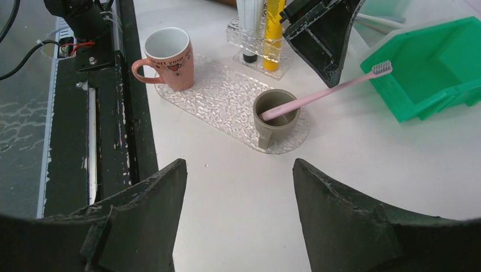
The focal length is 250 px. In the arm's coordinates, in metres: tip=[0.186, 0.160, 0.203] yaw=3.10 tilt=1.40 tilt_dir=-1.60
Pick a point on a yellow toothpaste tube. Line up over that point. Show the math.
Yellow toothpaste tube: at (274, 34)
Going straight down, the gripper lands at: (249, 221)
Error right in the picture ≈ 0.044 m
Error up in the picture ≈ 0.257 m
Picture right, in the arm's axes = (cos(yaw), sin(yaw)) = (cos(3.10), sin(3.10)) = (-0.999, 0.042)
Picture up, in the arm's axes = (-sin(yaw), cos(yaw)) = (-0.042, -0.999)
Move = error right × picture right + error up × picture up = 0.044 × (-0.999, 0.042) + 0.257 × (-0.042, -0.999) = (-0.055, -0.255) m
New position = tip + move = (0.186, 0.160) + (-0.055, -0.255) = (0.131, -0.095) m
Distance to move = √((-0.055)² + (-0.255)²) = 0.261 m
Already lined up (within 0.02 m)? 0.261 ≥ 0.02, so no
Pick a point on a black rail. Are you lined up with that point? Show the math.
Black rail: at (108, 113)
Going straight down, the gripper lands at: (249, 221)
Error right in the picture ≈ -0.235 m
Error up in the picture ≈ 0.175 m
Picture right, in the arm's axes = (cos(yaw), sin(yaw)) = (cos(3.10), sin(3.10)) = (-0.999, 0.042)
Picture up, in the arm's axes = (-sin(yaw), cos(yaw)) = (-0.042, -0.999)
Move = error right × picture right + error up × picture up = -0.235 × (-0.999, 0.042) + 0.175 × (-0.042, -0.999) = (0.227, -0.185) m
New position = tip + move = (0.186, 0.160) + (0.227, -0.185) = (0.413, -0.025) m
Distance to move = √(0.227² + (-0.185)²) = 0.293 m
Lined up (within 0.02 m)? 0.293 ≥ 0.02, so no
